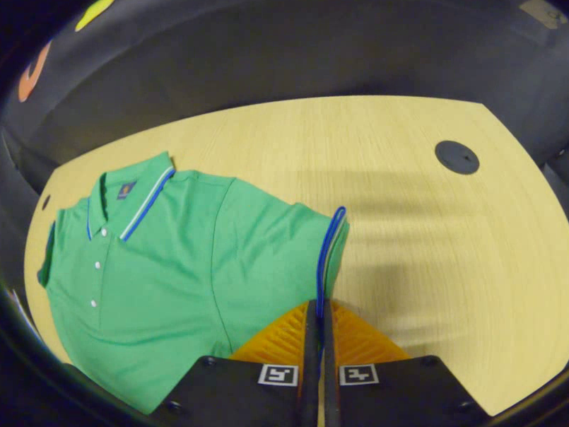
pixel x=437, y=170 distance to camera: 17.6 centimetres.
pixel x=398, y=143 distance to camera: 20.2 centimetres.
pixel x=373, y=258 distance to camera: 14.8 centimetres.
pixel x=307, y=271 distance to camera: 15.7 centimetres.
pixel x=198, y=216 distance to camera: 19.8 centimetres.
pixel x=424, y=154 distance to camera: 18.8 centimetres.
